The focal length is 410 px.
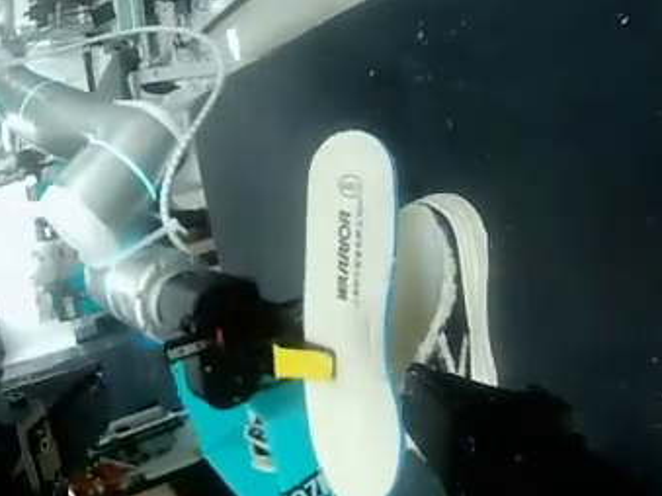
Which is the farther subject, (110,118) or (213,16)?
(213,16)

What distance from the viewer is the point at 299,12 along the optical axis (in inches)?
56.11

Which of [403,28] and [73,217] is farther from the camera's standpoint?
[73,217]

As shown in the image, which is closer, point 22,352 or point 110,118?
point 110,118

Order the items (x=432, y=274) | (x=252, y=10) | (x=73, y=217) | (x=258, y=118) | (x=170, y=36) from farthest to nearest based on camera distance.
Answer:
1. (x=170, y=36)
2. (x=252, y=10)
3. (x=258, y=118)
4. (x=73, y=217)
5. (x=432, y=274)

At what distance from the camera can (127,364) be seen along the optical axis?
5.563 ft

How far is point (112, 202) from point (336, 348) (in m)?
0.27

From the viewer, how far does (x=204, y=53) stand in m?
2.09

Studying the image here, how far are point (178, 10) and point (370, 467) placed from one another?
257.0 cm

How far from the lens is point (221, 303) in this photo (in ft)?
1.03

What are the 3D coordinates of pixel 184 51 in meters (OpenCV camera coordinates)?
(-0.902, -1.268, 2.306)

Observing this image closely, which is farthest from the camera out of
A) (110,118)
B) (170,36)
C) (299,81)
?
(170,36)

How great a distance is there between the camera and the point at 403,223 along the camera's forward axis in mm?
327

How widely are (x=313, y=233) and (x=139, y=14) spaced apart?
127.73 inches

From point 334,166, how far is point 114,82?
1333 millimetres

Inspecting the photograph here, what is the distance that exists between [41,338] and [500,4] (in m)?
5.22

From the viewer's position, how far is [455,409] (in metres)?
0.08

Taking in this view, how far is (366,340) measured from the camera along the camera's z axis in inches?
9.11

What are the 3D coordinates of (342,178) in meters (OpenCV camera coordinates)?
(0.007, -0.038, 0.227)

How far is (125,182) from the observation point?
37.5 cm

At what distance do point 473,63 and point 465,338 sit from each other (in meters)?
0.21

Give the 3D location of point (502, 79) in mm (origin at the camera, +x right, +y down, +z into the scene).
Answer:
(131, -121, 268)

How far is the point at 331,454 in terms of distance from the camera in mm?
268
